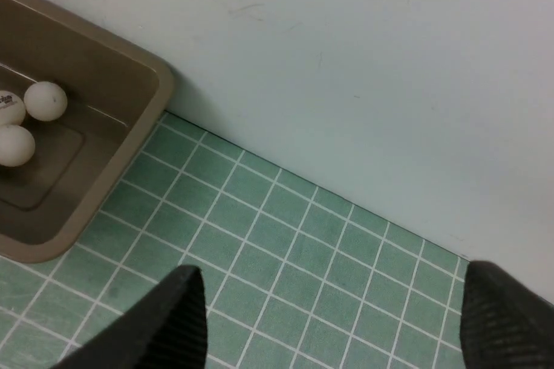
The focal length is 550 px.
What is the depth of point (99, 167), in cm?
56.2
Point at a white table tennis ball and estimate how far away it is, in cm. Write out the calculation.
Location: (11, 140)
Edges: (11, 125), (11, 166)
Span in pixels = 166 − 125 = 41 px
Physical span ≈ 3.9 cm
Depth = focal length × physical span / span in pixels = 550 × 3.9 / 41 = 52.3 cm
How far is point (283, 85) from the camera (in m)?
0.525
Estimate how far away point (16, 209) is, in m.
0.516
